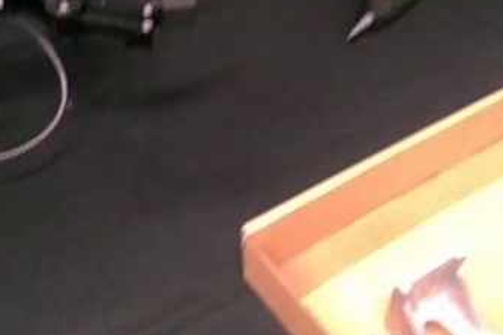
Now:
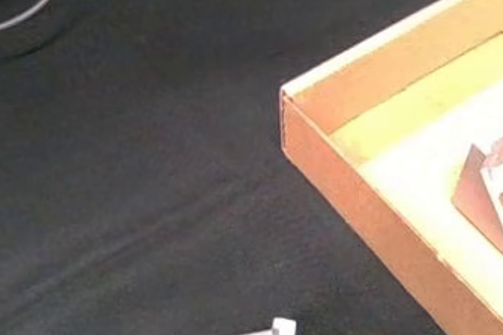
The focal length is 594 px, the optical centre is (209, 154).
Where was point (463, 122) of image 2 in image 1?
[398, 255]
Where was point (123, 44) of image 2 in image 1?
[111, 170]
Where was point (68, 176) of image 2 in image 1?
[57, 291]
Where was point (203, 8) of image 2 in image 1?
[182, 140]
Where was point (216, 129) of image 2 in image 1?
[188, 253]
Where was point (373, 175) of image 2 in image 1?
[315, 305]
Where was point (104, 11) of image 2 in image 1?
[96, 139]
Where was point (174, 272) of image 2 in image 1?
out of view
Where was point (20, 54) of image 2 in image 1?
[20, 175]
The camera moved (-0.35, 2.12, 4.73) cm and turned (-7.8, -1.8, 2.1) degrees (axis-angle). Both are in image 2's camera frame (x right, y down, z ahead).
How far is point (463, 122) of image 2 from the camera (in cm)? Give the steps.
Match in image 1: (398, 255)
Lens distortion: small
Corrected for the turn = (398, 255) rotated by (7.8, 1.8, -2.1) degrees = (418, 167)
Shift in x = 418 − 463 = -45 px
Pixels from centre = 418 − 209 = 209 px
Depth = (focal length × move right − pixels from centre × move ahead) ÷ shift = (594 × (-0.35) − 209 × 4.73) ÷ (-45) = (-207.9 − 988.57) ÷ (-45) = -1196.47 ÷ (-45) = 26.6 cm
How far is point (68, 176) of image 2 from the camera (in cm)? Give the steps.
Match in image 1: (57, 291)
Lens distortion: small
Corrected for the turn = (57, 291) rotated by (7.8, 1.8, -2.1) degrees = (83, 212)
Shift in y = 212 − 176 = 36 px
Pixels from centre = 212 − 154 = 58 px
Depth = (focal length × move down − pixels from centre × move ahead) ÷ shift = (594 × 2.12 − 58 × 4.73) ÷ 36 = (1259.28 − 274.34) ÷ 36 = 984.94 ÷ 36 = 27.4 cm
